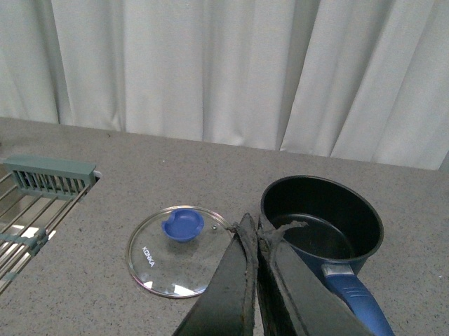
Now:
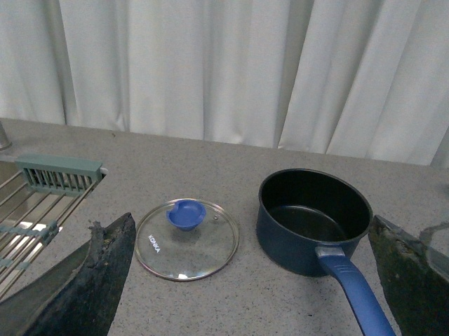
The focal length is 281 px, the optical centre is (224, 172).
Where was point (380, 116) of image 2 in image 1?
[388, 118]
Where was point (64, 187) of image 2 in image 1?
[56, 190]
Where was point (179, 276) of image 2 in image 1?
[174, 293]
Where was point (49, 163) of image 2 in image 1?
[40, 165]
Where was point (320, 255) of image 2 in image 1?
[327, 273]
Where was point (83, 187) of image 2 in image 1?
[76, 191]
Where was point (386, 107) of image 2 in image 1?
[395, 109]
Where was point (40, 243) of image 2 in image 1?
[27, 253]
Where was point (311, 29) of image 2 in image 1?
[317, 26]
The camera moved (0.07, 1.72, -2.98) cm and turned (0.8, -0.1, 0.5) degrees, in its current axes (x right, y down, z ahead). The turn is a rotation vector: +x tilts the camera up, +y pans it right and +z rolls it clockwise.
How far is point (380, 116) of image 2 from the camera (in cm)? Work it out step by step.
In image 1: (388, 118)
Lens distortion: small
Corrected for the turn = (388, 118) rotated by (-0.8, 0.1, -0.5) degrees = (388, 121)
Parallax in x = 388 - 380 = 8 px, too small to triangulate
Depth by eye: about 66.0 cm
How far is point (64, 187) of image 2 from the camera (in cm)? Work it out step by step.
In image 1: (56, 190)
Lens distortion: small
Corrected for the turn = (56, 190) rotated by (-0.8, 0.1, -0.5) degrees = (57, 195)
Parallax in y = 195 - 187 = 8 px, too small to triangulate
Depth by eye: about 64.5 cm
